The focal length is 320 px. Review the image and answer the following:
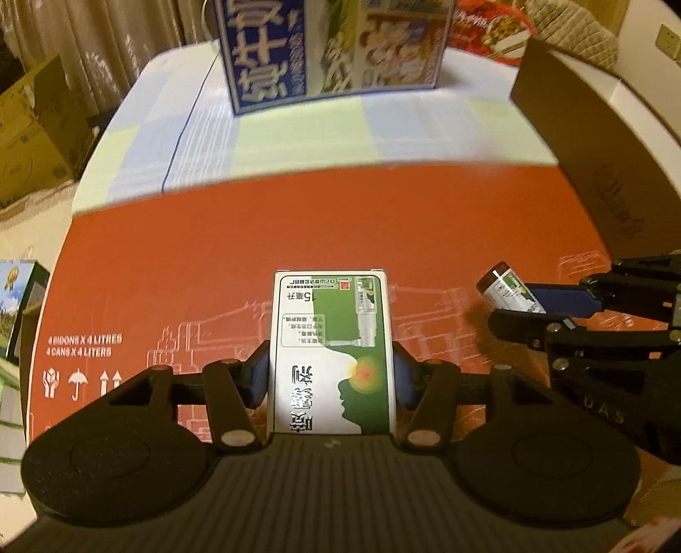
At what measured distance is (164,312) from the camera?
0.215 metres

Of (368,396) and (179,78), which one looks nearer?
(368,396)

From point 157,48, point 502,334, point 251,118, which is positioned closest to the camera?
point 502,334

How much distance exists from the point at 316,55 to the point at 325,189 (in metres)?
0.169

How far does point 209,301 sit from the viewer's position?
8.70 inches

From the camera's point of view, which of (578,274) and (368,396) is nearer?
(368,396)

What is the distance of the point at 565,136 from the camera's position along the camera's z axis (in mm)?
289

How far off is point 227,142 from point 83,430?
32.0 cm

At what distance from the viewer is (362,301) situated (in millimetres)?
141

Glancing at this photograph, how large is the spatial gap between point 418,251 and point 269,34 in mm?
264

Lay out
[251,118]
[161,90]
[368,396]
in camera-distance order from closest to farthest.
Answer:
[368,396] → [251,118] → [161,90]

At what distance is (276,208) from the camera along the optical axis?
26.6 centimetres

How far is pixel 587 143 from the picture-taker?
0.254 metres

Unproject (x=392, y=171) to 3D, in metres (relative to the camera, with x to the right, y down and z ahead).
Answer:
(0.058, -0.094, 0.291)

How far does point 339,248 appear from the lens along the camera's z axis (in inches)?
9.67

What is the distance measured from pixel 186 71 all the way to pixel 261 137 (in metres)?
0.273

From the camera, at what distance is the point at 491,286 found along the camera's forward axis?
160 millimetres

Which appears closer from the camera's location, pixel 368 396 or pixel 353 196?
pixel 368 396

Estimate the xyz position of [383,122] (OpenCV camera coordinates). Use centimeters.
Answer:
(5.9, -16.8, 33.1)

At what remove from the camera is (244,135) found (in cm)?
31.7

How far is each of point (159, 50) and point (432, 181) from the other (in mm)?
1471

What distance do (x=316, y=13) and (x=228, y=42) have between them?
0.313 ft

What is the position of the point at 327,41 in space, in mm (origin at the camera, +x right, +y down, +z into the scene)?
(-5, -250, 282)
